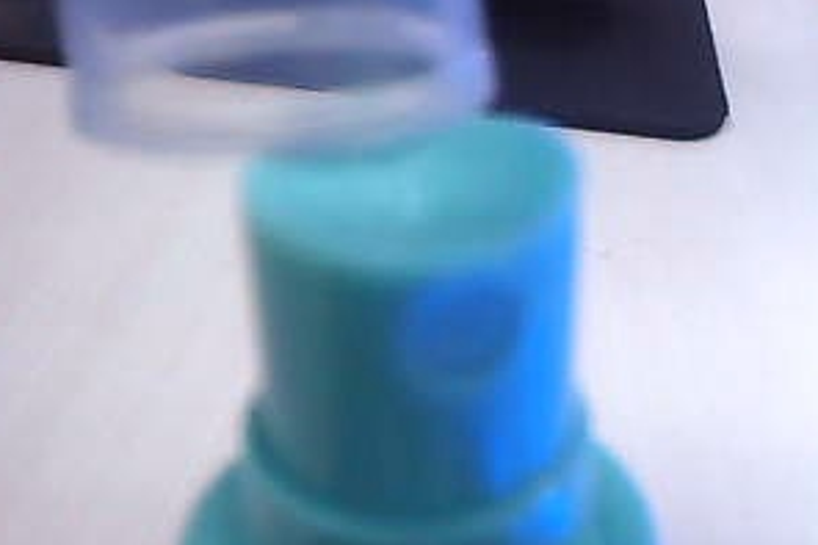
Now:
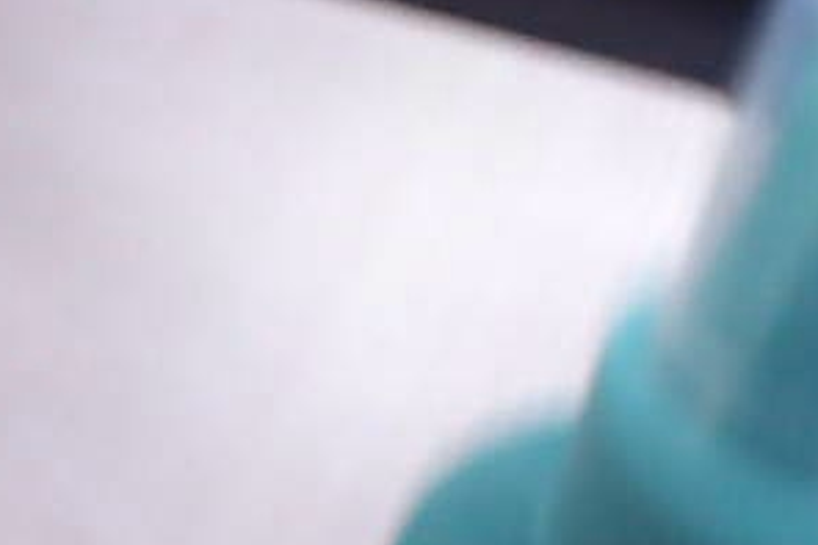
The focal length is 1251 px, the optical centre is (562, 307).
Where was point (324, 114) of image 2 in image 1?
[78, 201]
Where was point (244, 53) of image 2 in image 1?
out of view
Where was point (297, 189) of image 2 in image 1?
[46, 282]
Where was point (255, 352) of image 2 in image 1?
out of view
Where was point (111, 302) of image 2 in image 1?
out of view
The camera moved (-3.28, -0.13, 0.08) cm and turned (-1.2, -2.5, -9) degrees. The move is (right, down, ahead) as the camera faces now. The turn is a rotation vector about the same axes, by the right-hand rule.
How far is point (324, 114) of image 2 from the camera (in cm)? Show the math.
Same point in image 1: (78, 201)
Lens distortion: small
Without the rotation = (78, 201) rotated by (1.2, 2.5, 9) degrees = (163, 107)
Shift in x = 163 - 324 = -161 px
Pixels from centre = 163 - 562 = -399 px
Depth = (focal length * move right - pixels from centre * move ahead) / shift = (1251 * (-3.28) - (-399) * 0.08) / (-161) = (-4103.28 - (-31.92)) / (-161) = -4071.36 / (-161) = 25.3 cm
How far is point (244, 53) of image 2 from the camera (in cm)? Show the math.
Same point in image 1: out of view, so can't triangulate
Depth ~ 26.4 cm
